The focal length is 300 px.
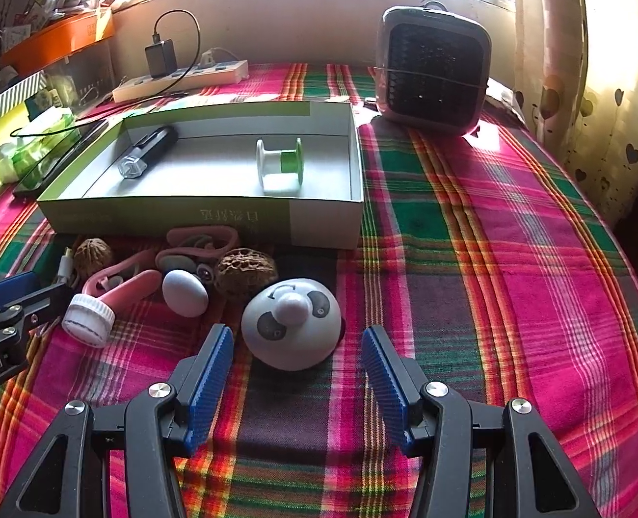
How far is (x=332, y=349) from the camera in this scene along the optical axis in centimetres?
13.0

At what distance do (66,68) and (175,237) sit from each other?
565 mm

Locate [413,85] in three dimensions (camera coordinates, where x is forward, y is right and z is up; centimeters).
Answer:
(25.0, 9.6, 16.8)

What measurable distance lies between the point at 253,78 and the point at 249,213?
0.38 metres

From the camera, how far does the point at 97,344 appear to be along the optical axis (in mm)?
119

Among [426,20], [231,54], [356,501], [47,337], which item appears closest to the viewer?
[356,501]

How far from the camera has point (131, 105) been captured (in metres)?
0.38

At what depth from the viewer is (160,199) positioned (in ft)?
0.49

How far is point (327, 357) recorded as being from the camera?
0.13 metres

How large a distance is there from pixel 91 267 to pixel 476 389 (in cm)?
21.1

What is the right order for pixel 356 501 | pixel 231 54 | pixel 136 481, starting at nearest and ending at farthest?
pixel 136 481, pixel 356 501, pixel 231 54

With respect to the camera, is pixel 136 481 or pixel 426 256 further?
pixel 426 256

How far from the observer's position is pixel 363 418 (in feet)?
0.37

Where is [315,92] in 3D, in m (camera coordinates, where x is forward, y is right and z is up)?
(0.366, -0.001, 0.225)

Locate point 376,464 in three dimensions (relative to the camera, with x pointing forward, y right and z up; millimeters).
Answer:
(101, 25, -83)

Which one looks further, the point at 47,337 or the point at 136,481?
the point at 47,337

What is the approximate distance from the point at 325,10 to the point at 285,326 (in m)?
0.59

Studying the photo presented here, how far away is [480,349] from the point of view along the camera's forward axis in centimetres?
13.4

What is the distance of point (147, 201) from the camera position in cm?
15.2

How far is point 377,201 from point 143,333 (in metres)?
0.17

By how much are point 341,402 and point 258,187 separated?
15.6 centimetres

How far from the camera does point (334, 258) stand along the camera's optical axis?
171 mm

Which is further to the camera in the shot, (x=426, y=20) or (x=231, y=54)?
(x=231, y=54)
